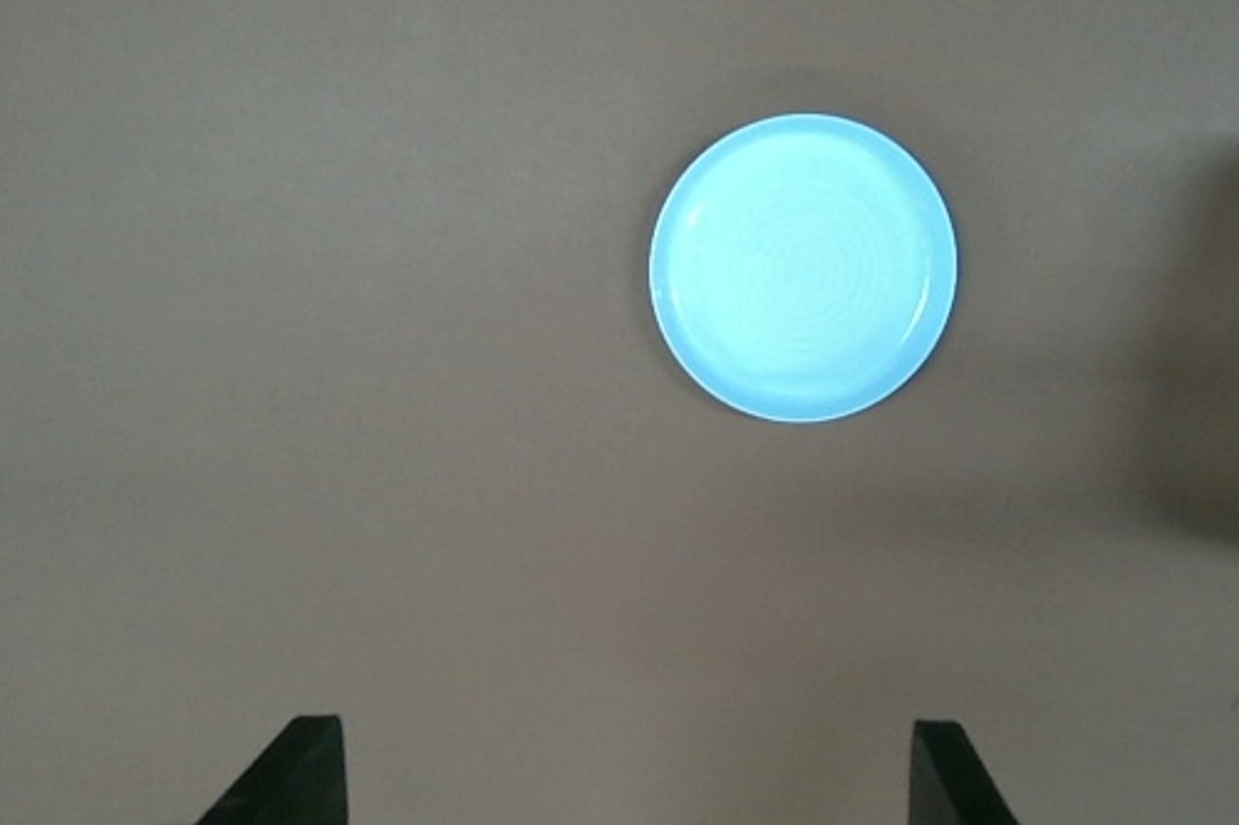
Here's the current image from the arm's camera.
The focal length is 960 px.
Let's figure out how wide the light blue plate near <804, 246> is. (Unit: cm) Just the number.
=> 18.5
